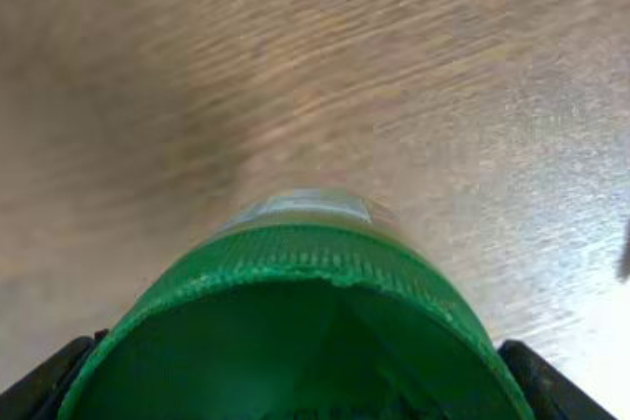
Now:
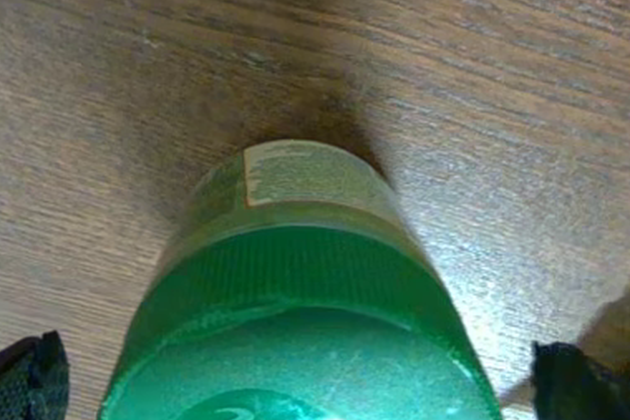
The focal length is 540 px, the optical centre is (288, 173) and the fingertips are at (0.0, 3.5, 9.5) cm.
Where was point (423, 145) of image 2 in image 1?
[417, 137]
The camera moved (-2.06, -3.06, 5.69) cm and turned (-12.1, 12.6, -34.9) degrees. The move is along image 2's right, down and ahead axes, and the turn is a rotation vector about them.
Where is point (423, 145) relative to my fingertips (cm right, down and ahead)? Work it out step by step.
Match in image 1: (417, 137)
Lens distortion: small
Without the rotation = (417, 137) rotated by (12.1, -12.6, 34.9) degrees = (335, 75)
Shift in x = 335 - 423 = -88 px
Pixels from centre = 335 - 288 = 47 px
Depth = (focal length * move right - pixels from centre * move ahead) / shift = (540 * (-2.06) - 47 * 5.69) / (-88) = (-1112.4 - 267.43) / (-88) = -1379.83 / (-88) = 15.7 cm
Right of the camera = (x - centre x) * depth / focal length = (423 - 288) * 15.7 / 540 = 3.9 cm
Down from the camera = (y - centre y) * depth / focal length = (145 - 173) * 15.7 / 540 = -0.8 cm
Offset = (right, down, depth) - fingertips = (3.9, -0.8, 15.7) - (0.0, 3.5, 9.5) = (3.9, -4.3, 6.2) cm
Would the fingertips close on that exact spot? no
